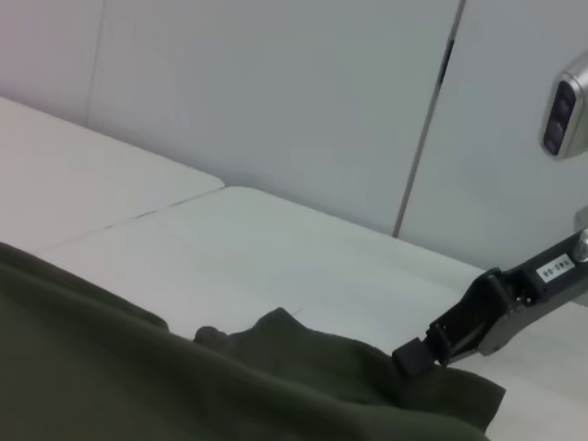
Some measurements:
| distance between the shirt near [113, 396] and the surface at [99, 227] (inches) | 10.0 |
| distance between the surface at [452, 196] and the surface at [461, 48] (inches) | 5.6 |
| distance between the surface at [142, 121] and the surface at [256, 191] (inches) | 6.3 |
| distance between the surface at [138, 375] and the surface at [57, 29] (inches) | 23.1 |
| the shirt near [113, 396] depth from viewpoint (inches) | 15.9 |
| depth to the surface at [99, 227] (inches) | 25.0 |
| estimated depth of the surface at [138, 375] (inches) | 16.7 |
